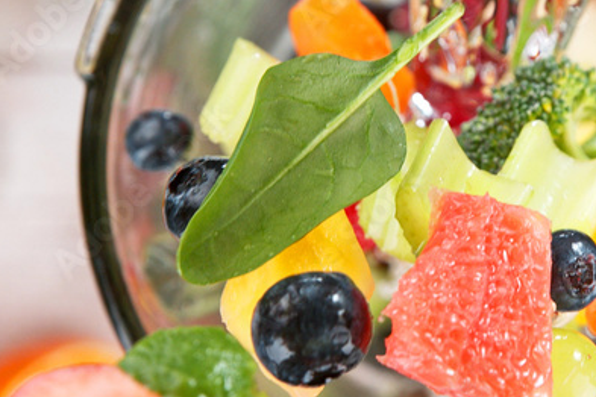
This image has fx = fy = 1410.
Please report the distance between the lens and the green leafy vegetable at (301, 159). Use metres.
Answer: around 0.235 m
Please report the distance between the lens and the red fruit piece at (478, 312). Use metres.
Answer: around 0.235 m
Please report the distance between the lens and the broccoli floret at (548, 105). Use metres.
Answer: around 0.259 m
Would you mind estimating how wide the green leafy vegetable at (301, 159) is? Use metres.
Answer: around 0.022 m
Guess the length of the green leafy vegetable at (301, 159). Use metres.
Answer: around 0.064 m
